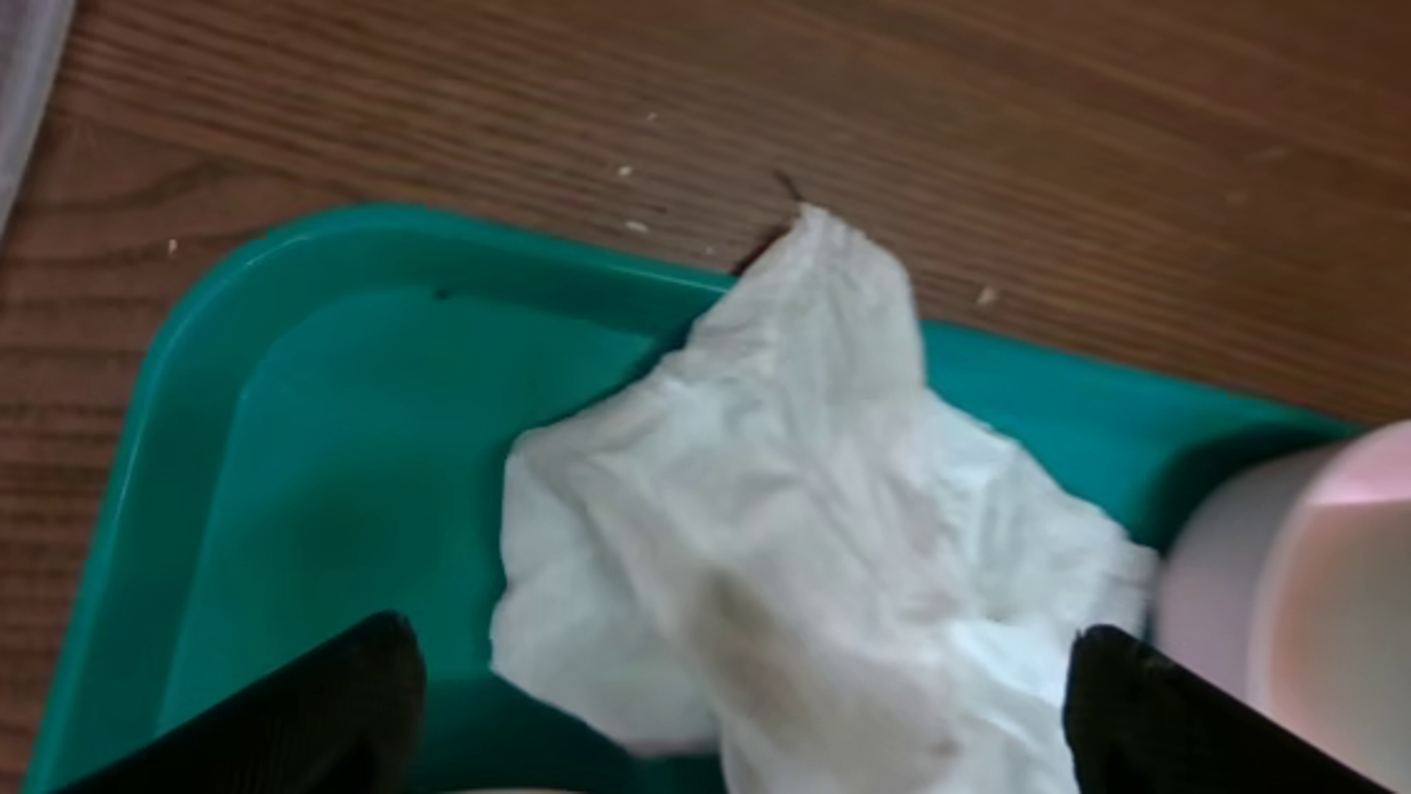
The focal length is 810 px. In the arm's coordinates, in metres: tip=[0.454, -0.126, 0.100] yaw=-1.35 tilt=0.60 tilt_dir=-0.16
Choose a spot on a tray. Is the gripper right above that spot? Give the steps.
Tray: pixel (323, 470)
Where the gripper would land: (654, 570)
Gap right in the picture ≈ -0.070 m
Gap up in the picture ≈ 0.019 m
Picture right, in the arm's axes = (cos(yaw), sin(yaw)) = (cos(-1.35), sin(-1.35)) = (0.219, -0.976)
Picture up, in the arm's axes = (-sin(yaw), cos(yaw)) = (0.976, 0.219)
Move = gap right × picture right + gap up × picture up = -0.070 × (0.219, -0.976) + 0.019 × (0.976, 0.219) = (0.003, 0.072) m
Target = tip + move = (0.454, -0.126) + (0.003, 0.072) = (0.457, -0.054) m
Length of the move = √(0.003² + 0.072²) = 0.072 m
Lined up (within 0.02 m)? 0.072 ≥ 0.02, so no
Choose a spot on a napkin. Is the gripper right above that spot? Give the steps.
Napkin: pixel (797, 543)
Where the gripper would land: (654, 570)
Gap right in the picture ≈ 0.031 m
Gap up in the picture ≈ 0.005 m
Picture right, in the arm's axes = (cos(yaw), sin(yaw)) = (cos(-1.35), sin(-1.35)) = (0.219, -0.976)
Picture up, in the arm's axes = (-sin(yaw), cos(yaw)) = (0.976, 0.219)
Move = gap right × picture right + gap up × picture up = 0.031 × (0.219, -0.976) + 0.005 × (0.976, 0.219) = (0.012, -0.029) m
Target = tip + move = (0.454, -0.126) + (0.012, -0.029) = (0.466, -0.155) m
Length of the move = √(0.012² + (-0.029)²) = 0.031 m
Lined up (within 0.02 m)? 0.031 ≥ 0.02, so no
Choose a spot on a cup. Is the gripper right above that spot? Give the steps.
Cup: pixel (1372, 595)
Where the gripper would land: (654, 570)
Gap right in the picture ≈ 0.138 m
Gap up in the picture ≈ -0.003 m
Picture right, in the arm's axes = (cos(yaw), sin(yaw)) = (cos(-1.35), sin(-1.35)) = (0.219, -0.976)
Picture up, in the arm's axes = (-sin(yaw), cos(yaw)) = (0.976, 0.219)
Move = gap right × picture right + gap up × picture up = 0.138 × (0.219, -0.976) + (-0.003) × (0.976, 0.219) = (0.027, -0.135) m
Target = tip + move = (0.454, -0.126) + (0.027, -0.135) = (0.481, -0.261) m
Length of the move = √(0.027² + (-0.135)²) = 0.138 m
Lined up (within 0.02 m)? 0.138 ≥ 0.02, so no
